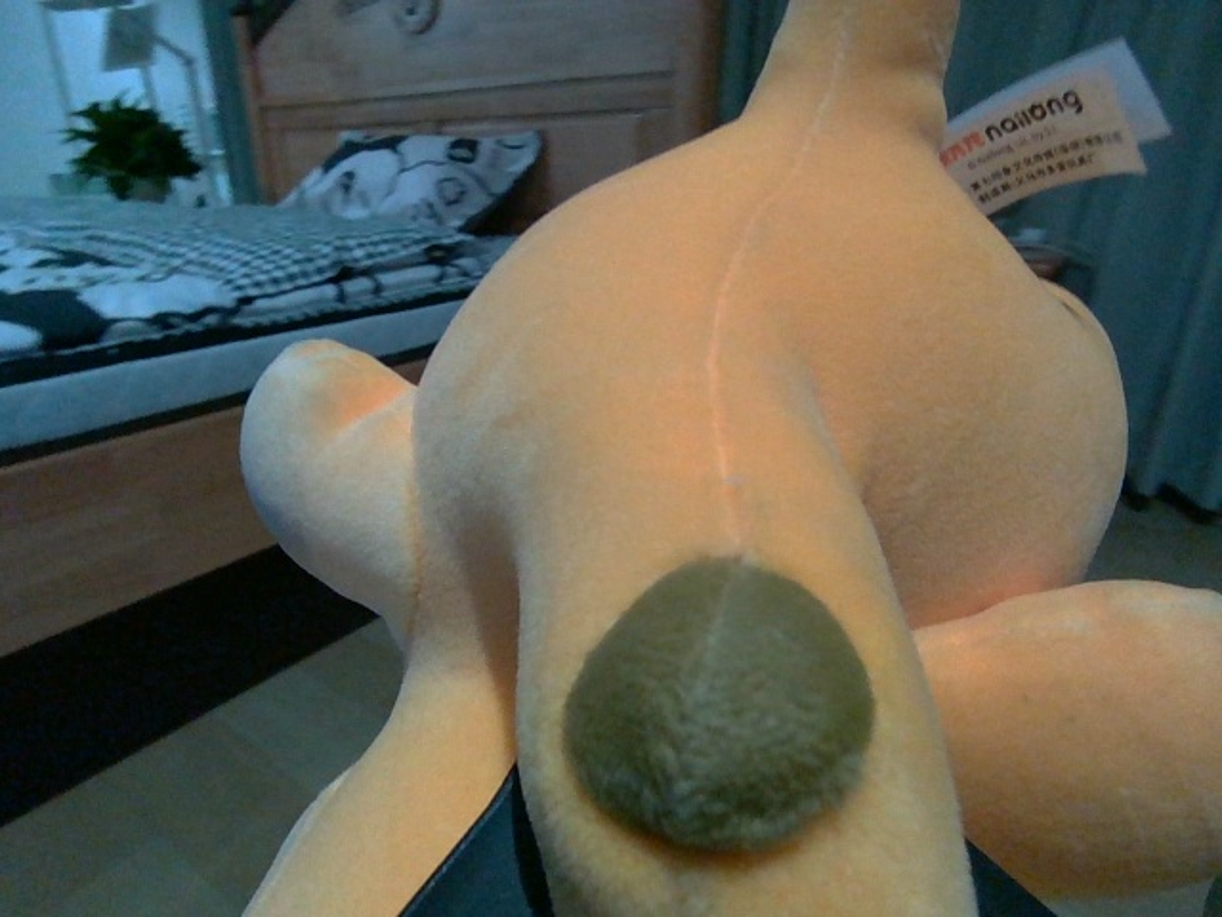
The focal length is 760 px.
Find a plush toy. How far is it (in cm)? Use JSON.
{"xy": [764, 419], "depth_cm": 7.7}
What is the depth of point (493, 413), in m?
0.095
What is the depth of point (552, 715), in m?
0.069
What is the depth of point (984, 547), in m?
0.108
